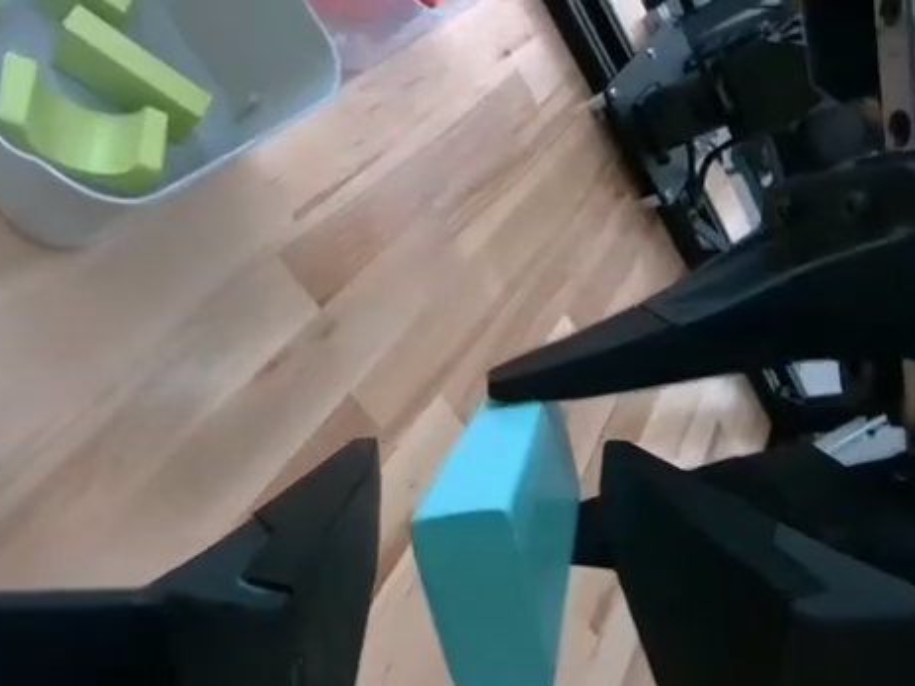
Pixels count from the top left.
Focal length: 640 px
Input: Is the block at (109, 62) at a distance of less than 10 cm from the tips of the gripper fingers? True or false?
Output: false
